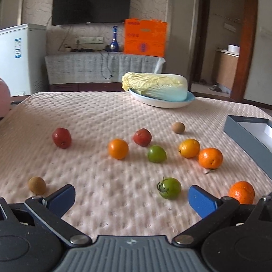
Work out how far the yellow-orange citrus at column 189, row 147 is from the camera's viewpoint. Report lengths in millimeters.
278

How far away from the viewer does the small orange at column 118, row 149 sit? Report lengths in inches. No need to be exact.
10

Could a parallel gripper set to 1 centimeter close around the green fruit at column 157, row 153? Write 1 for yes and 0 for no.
0

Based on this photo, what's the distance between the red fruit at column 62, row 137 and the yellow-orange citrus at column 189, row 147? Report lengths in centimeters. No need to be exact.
21

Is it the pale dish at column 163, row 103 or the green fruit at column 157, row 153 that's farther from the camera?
pale dish

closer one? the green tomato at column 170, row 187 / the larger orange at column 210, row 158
green tomato

